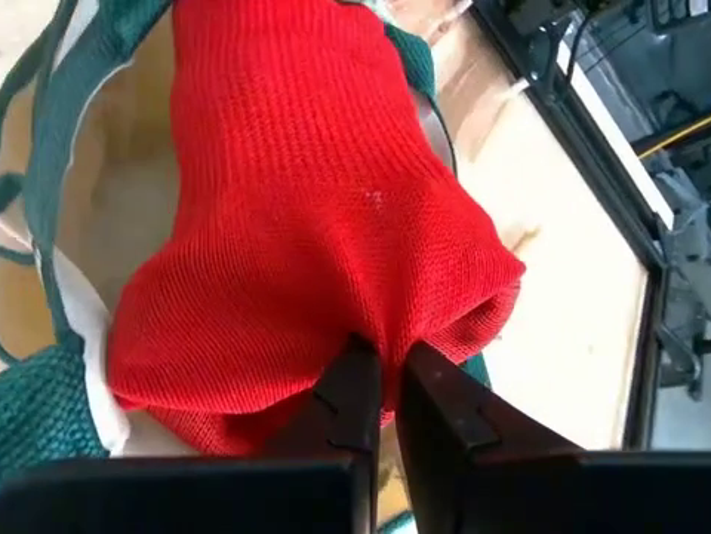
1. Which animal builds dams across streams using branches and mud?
The beaver
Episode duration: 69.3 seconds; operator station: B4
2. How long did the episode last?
The episode lasted 69.3 seconds.
3. Of the spot at (316, 410) and the spot at (105, 24), which lies nearer to the camera?
That would be the spot at (316, 410).
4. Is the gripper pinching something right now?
Yes, it is.
5. Which has more distance from the camera: the spot at (676, 83) or the red knitted fabric glove at (305, 223)?
I'd go with the spot at (676, 83).
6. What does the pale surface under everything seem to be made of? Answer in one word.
Wood
7. Camera distance of the spot at (267, 132)? (in meters) Roughly is fine.
Depth: 0.11 m.
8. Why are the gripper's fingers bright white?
They aren't white; they're black.
9. Checking: how far is the spot at (368, 384) from my camera right now? (in meters) Roughly is fine.
Its depth is about 0.08 m.
